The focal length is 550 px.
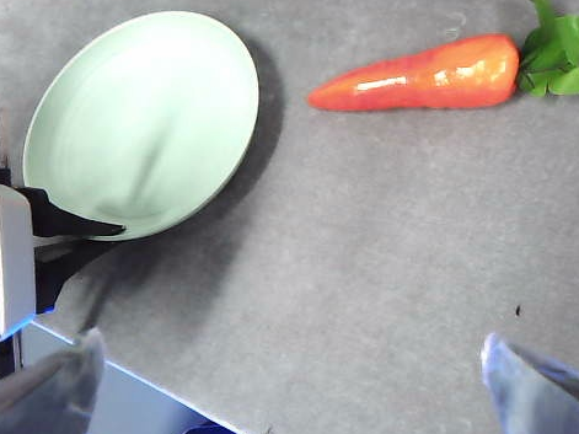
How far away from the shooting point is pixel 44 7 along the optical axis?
554 millimetres

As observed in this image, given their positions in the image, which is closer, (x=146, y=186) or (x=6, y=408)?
(x=6, y=408)

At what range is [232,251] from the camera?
0.385m

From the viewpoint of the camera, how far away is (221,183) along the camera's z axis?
0.388m

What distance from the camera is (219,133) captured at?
0.423m

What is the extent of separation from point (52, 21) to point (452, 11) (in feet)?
1.218

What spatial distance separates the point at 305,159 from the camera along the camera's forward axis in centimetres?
39.3

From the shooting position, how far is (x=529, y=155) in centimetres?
34.1

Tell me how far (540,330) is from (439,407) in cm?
7.0

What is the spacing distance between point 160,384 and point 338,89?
0.759ft

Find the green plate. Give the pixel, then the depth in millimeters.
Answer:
(143, 122), 455 millimeters

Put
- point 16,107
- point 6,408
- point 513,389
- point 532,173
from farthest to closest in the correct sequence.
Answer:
point 16,107, point 532,173, point 513,389, point 6,408

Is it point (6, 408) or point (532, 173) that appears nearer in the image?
point (6, 408)

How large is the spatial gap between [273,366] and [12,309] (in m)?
0.153

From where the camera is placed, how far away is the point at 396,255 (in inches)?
13.59

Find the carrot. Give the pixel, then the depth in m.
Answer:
(418, 73), 0.353 m

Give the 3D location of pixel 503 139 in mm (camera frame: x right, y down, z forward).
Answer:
(134, -49, 350)

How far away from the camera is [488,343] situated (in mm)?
309

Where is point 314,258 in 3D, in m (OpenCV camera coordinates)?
(0.016, 0.028, 0.363)
